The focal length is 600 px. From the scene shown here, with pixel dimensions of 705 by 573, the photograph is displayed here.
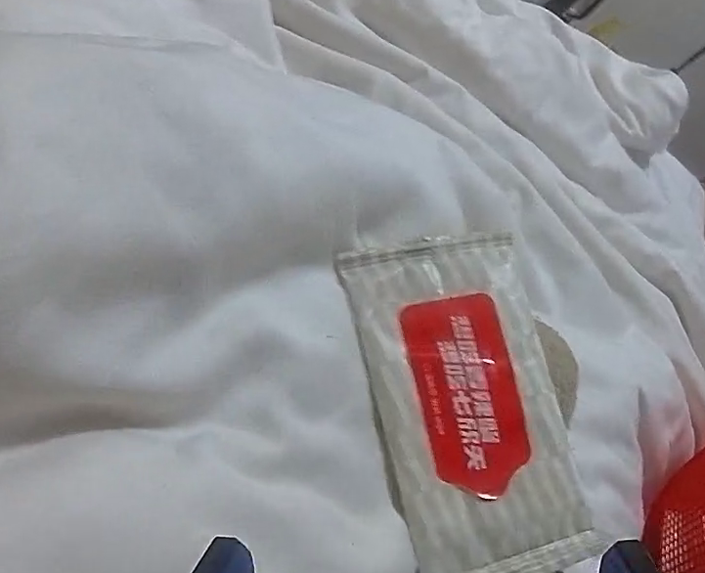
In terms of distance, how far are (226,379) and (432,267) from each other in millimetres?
100

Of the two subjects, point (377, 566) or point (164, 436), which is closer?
point (164, 436)

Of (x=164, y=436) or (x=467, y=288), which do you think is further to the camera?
(x=467, y=288)

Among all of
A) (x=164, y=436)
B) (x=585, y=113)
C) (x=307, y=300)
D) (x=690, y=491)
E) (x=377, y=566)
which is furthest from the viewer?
(x=585, y=113)

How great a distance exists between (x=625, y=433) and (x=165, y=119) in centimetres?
28.6

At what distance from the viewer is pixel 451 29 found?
55.9 cm

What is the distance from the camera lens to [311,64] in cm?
42.9

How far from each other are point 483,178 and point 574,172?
28.4 centimetres

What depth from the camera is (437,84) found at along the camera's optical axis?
0.487 m

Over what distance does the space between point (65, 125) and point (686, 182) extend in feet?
3.565

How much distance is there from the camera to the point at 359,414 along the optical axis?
212mm

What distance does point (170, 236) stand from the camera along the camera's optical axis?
0.544 feet

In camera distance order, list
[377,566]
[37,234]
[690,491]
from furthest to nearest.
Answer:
[690,491] → [377,566] → [37,234]

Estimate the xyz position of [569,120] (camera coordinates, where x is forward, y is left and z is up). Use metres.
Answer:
(0.609, -0.228, 0.187)

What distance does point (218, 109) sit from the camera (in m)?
0.189

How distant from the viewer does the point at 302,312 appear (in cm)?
21.1

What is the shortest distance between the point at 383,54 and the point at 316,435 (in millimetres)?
388

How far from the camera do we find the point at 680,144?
244.2 cm

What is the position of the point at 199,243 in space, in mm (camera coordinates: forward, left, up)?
(174, 45, 13)

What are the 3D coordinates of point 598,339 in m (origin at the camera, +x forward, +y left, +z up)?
(0.363, -0.158, -0.031)

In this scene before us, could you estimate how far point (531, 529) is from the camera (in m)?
0.209

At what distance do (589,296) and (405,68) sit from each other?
0.242m

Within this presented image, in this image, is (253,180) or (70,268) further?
(253,180)
